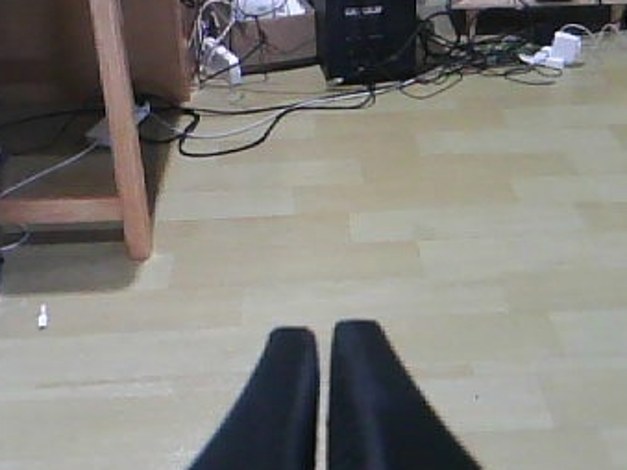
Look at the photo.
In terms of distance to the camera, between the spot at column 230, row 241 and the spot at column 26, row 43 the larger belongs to the spot at column 26, row 43.
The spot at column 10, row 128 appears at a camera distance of 2.35 metres.
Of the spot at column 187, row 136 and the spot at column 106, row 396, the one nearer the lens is the spot at column 106, row 396.
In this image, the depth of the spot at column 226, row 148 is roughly 2.22 metres.
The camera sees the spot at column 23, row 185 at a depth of 2.08 metres.
